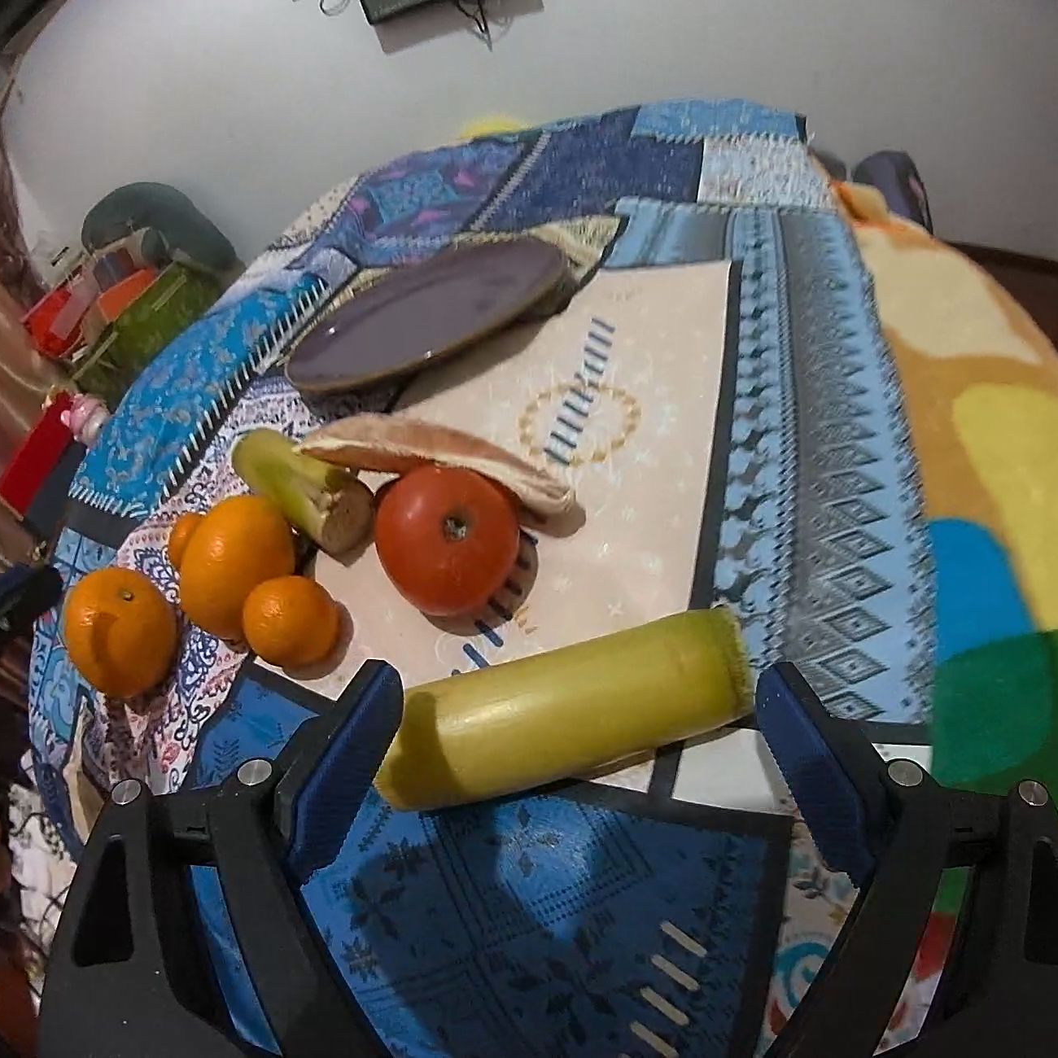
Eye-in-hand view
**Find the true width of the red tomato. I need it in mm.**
Around 47 mm

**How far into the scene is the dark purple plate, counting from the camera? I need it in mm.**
Around 299 mm

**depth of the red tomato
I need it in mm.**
Around 147 mm

